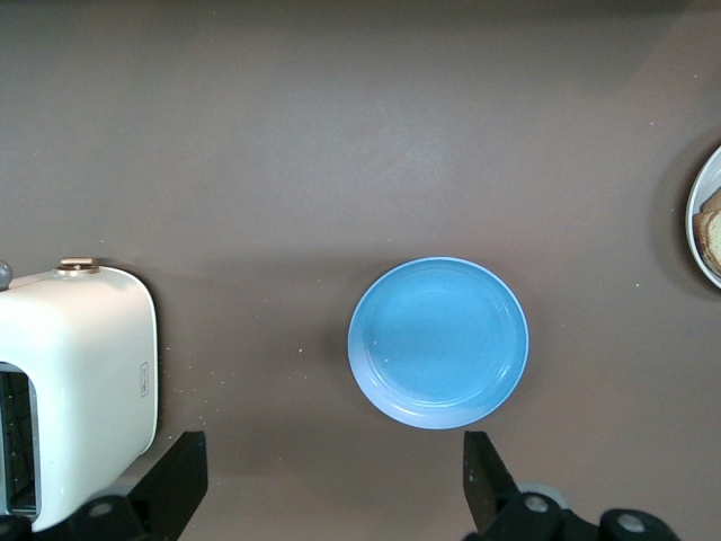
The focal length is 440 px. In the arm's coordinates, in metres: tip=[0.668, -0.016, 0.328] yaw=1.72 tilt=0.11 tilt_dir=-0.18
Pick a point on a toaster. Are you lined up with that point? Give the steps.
Toaster: pixel (79, 335)
Spot straight below the gripper: (365, 274)
Offset right in the picture ≈ -0.240 m
Offset up in the picture ≈ -0.025 m
Picture right, in the arm's axes = (cos(yaw), sin(yaw)) = (cos(1.72), sin(1.72)) = (-0.149, 0.989)
Picture up, in the arm's axes = (-sin(yaw), cos(yaw)) = (-0.989, -0.149)
Move = offset right × picture right + offset up × picture up = -0.240 × (-0.149, 0.989) + (-0.025) × (-0.989, -0.149) = (0.060, -0.234) m
Goal = tip + move = (0.668, -0.016) + (0.060, -0.234) = (0.728, -0.250) m
Distance to move = √(0.060² + (-0.234)²) = 0.242 m
Lined up (within 0.02 m)? 0.242 ≥ 0.02, so no
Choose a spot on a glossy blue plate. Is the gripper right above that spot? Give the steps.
Glossy blue plate: pixel (439, 331)
Spot straight below the gripper: (365, 274)
Offset right in the picture ≈ 0.084 m
Offset up in the picture ≈ -0.065 m
Picture right, in the arm's axes = (cos(yaw), sin(yaw)) = (cos(1.72), sin(1.72)) = (-0.149, 0.989)
Picture up, in the arm's axes = (-sin(yaw), cos(yaw)) = (-0.989, -0.149)
Move = offset right × picture right + offset up × picture up = 0.084 × (-0.149, 0.989) + (-0.065) × (-0.989, -0.149) = (0.052, 0.093) m
Goal = tip + move = (0.668, -0.016) + (0.052, 0.093) = (0.720, 0.077) m
Distance to move = √(0.052² + 0.093²) = 0.107 m
Lined up (within 0.02 m)? 0.107 ≥ 0.02, so no
